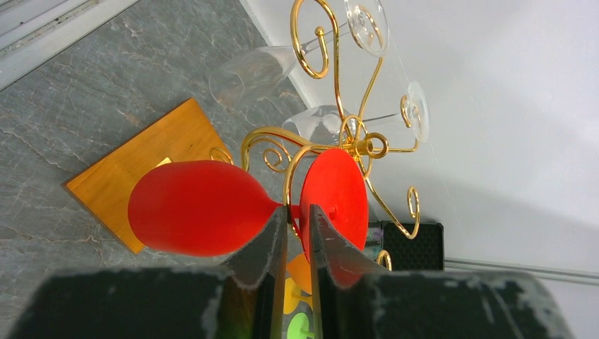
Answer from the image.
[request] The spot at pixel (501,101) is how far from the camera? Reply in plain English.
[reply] 595 millimetres, roughly.
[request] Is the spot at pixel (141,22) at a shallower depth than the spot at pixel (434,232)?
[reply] Yes.
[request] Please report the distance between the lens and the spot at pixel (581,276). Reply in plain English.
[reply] Approximately 880 millimetres.
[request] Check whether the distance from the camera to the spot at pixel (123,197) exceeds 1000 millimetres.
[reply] No.
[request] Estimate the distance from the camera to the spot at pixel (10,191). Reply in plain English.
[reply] Close to 318 millimetres.
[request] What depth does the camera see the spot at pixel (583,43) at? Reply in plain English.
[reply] Around 478 millimetres.
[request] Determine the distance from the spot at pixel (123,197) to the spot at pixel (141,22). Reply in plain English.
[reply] Roughly 254 millimetres.
